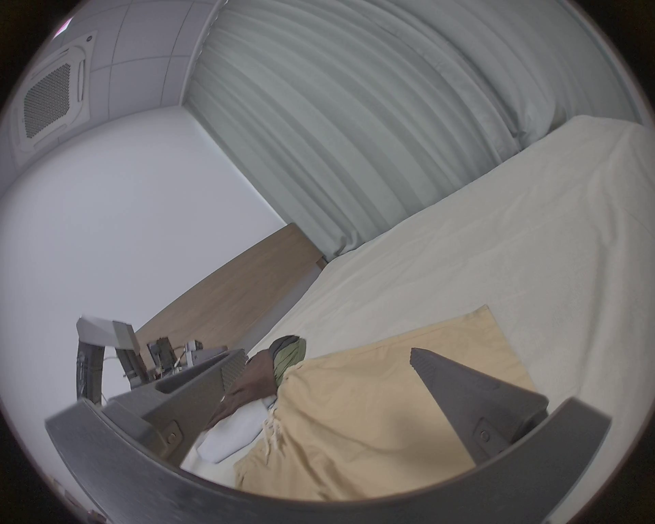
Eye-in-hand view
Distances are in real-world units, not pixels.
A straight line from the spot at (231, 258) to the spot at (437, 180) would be 1.36 metres long.
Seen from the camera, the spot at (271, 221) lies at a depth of 1.43 metres.
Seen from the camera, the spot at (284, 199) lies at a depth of 1.34 metres.
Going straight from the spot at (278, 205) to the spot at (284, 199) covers 0.08 metres.
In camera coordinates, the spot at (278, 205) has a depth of 1.39 metres.
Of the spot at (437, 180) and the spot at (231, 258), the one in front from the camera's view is the spot at (437, 180).
